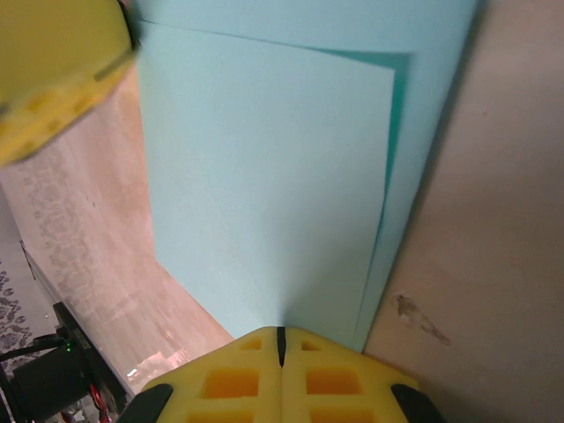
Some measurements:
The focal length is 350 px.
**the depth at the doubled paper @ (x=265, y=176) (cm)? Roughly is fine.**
Roughly 8cm

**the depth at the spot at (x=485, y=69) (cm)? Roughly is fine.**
Roughly 4cm

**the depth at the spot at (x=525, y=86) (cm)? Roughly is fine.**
Roughly 4cm

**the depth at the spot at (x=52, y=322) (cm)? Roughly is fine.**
Roughly 64cm

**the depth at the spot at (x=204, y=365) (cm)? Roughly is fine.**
Roughly 7cm

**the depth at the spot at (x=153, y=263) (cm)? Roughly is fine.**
Roughly 15cm

